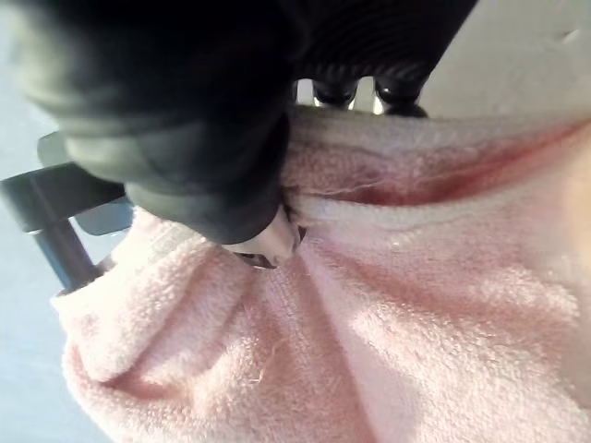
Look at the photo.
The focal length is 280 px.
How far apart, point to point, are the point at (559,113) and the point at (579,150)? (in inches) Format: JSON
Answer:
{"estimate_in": 0.8}
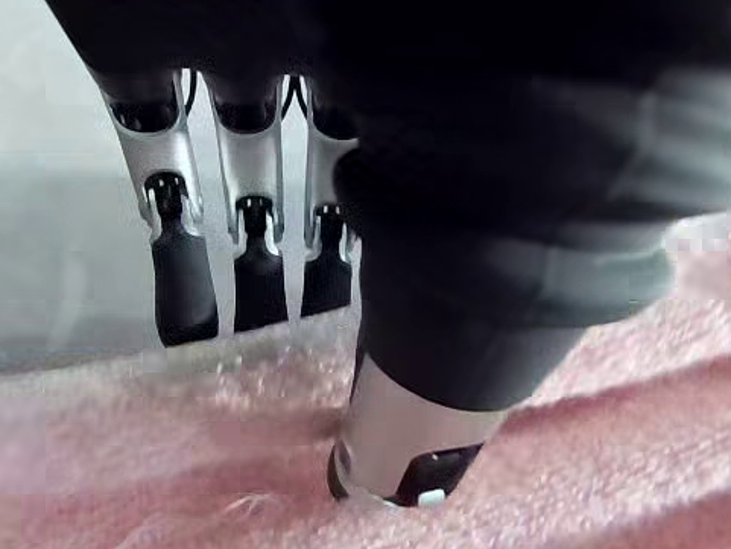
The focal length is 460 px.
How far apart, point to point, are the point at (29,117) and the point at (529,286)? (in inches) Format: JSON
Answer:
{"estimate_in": 5.5}
